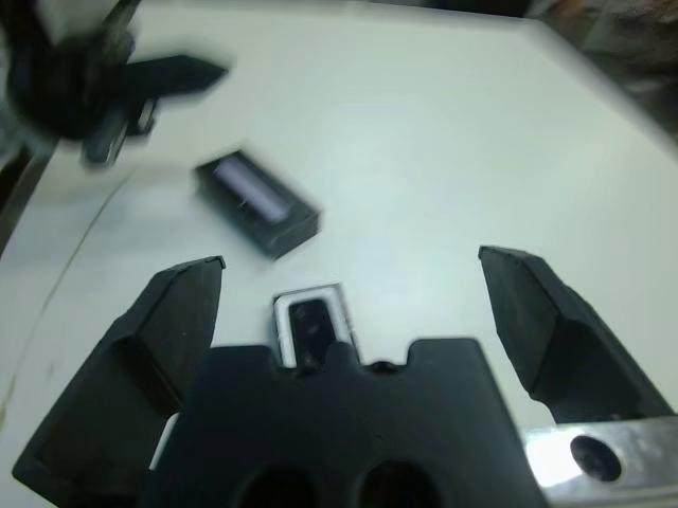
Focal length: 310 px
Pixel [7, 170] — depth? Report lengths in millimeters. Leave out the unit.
279
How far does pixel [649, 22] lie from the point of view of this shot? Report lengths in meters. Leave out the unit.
2.686
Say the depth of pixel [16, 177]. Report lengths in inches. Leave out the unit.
10.9
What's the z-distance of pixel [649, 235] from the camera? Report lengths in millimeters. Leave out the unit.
347
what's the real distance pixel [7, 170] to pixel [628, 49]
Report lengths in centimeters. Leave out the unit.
443.7
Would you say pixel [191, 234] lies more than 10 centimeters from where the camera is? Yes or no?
Yes.
